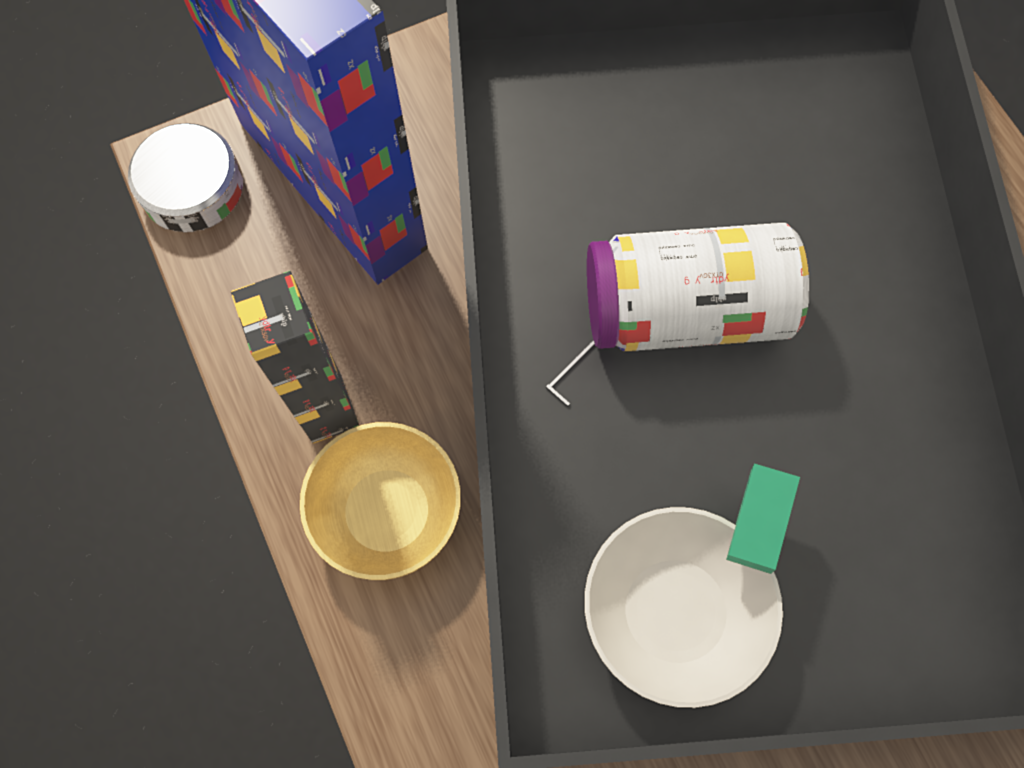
Compute the norm of the vector from the block at pixel [763, 519] to the jar at pixel [697, 287]. Measure in metres. 0.17 m
Which is farther from the spot the photo was taken from, the jar at pixel [697, 287] or the point at [15, 139]? the point at [15, 139]
Can you tell if the point at [76, 755] is closer to the camera than the block at pixel [763, 519]? Return a boolean. false
The bowl at pixel [681, 609] further away than the point at [118, 382]? Return a boolean. false
Looking at this photo, is the hex key at pixel [565, 372] farther from the camera than the point at [3, 549]? Return a boolean. false
